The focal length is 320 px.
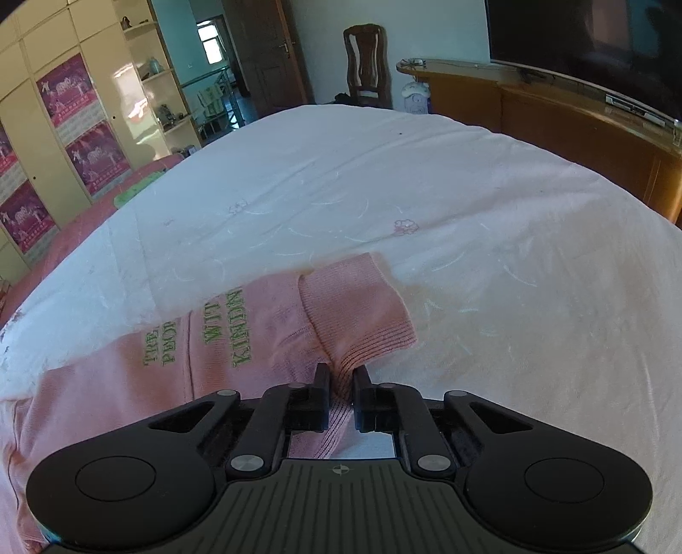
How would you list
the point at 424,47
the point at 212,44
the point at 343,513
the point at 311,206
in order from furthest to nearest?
1. the point at 212,44
2. the point at 424,47
3. the point at 311,206
4. the point at 343,513

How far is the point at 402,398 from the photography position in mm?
88

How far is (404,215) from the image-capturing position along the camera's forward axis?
25.9 cm

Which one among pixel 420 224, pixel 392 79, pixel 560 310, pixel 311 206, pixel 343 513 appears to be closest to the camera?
pixel 343 513

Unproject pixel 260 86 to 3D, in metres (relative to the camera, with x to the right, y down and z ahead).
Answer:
(-0.816, -2.100, 2.641)

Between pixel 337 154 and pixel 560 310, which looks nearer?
pixel 560 310

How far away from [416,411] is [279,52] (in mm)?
2989

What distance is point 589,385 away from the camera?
13.8cm

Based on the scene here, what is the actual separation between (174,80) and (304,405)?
3.12 m

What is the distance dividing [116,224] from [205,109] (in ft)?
12.41

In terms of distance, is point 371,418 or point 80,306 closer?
point 371,418

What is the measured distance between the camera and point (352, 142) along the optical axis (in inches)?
14.67

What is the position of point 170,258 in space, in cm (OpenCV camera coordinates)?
(-18.3, -3.9, 30.5)

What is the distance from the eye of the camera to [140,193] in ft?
1.51

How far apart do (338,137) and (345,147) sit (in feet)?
0.14

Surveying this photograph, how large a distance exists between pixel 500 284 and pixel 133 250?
1.314 ft

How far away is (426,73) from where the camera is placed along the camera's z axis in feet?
3.92

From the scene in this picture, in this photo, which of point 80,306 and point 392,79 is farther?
point 392,79

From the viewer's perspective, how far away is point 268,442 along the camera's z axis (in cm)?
6.4

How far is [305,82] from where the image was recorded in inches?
90.81

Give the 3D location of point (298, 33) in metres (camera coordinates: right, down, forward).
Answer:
(-0.365, -2.194, 1.990)

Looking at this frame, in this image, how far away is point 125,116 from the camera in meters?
1.69

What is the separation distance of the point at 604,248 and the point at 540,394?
0.14 metres
